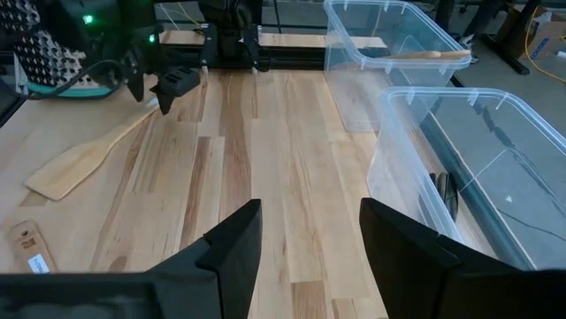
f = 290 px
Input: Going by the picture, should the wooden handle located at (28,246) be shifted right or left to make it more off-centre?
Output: left
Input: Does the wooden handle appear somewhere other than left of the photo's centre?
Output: no
